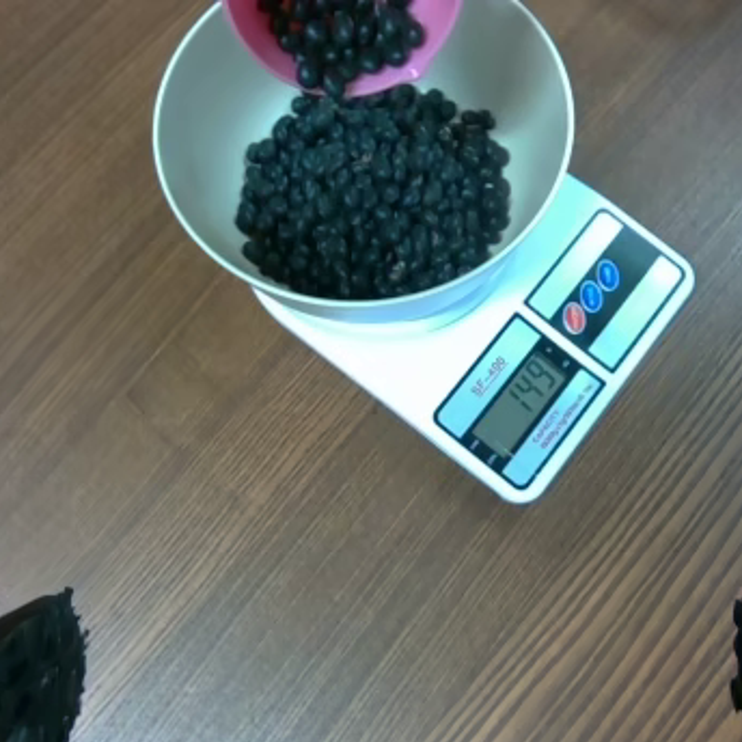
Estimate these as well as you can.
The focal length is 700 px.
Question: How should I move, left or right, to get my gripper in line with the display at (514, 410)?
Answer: right

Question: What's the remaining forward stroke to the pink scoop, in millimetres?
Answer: 278mm

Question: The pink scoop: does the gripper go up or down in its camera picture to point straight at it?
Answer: up

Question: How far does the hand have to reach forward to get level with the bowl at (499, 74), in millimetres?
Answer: 282mm

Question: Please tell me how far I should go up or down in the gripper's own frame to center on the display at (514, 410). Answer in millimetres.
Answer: down 82mm

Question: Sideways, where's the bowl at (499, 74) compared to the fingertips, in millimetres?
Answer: right 35mm

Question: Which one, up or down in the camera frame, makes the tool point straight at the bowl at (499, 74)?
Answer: up

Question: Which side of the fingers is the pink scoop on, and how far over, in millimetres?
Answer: left 75mm

